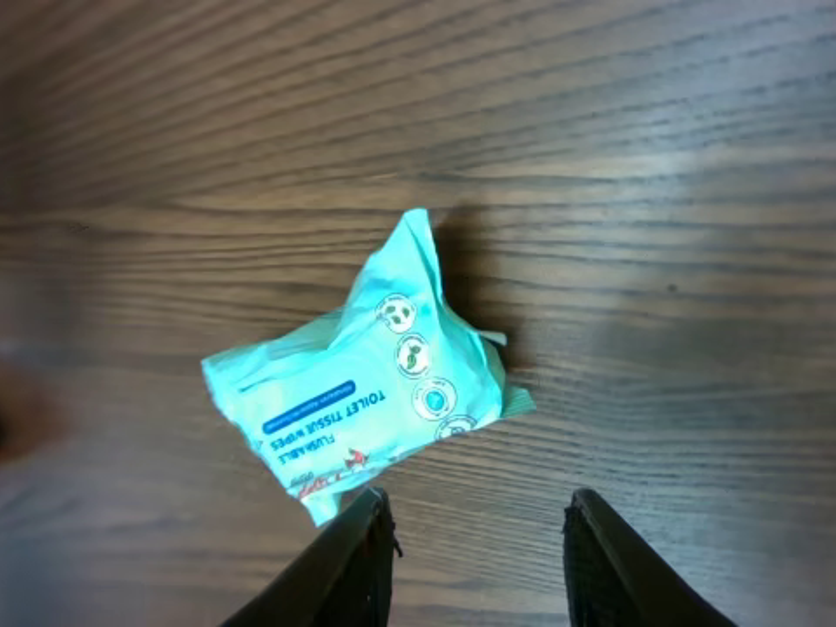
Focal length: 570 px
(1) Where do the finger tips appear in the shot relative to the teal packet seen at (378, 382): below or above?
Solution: below
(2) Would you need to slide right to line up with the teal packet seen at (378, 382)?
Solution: no
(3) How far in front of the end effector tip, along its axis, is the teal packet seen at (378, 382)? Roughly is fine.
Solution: 9 centimetres
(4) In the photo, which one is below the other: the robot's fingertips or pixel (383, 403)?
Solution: the robot's fingertips
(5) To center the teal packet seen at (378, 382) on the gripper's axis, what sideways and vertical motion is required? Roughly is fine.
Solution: left by 3 centimetres, then down by 3 centimetres
